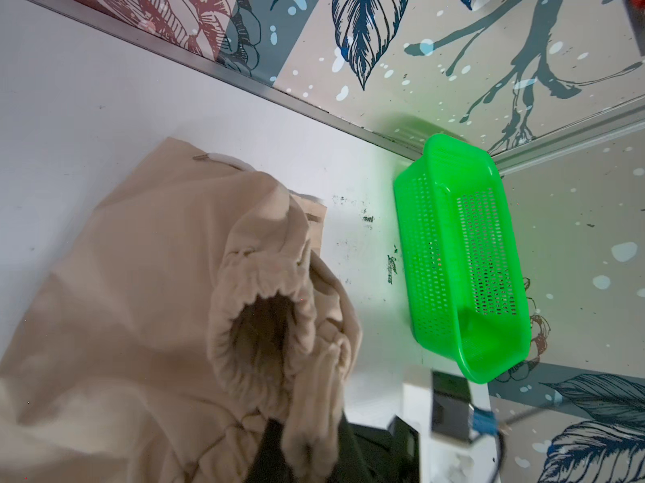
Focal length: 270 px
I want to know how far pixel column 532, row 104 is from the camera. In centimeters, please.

51.8 cm.

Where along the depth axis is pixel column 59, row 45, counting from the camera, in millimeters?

247 mm.

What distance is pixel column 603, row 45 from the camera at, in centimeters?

40.7 cm.

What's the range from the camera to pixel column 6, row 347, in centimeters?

18.8 cm.

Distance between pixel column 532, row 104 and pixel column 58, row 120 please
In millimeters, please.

702 mm.

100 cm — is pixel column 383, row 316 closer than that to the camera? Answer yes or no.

Yes.

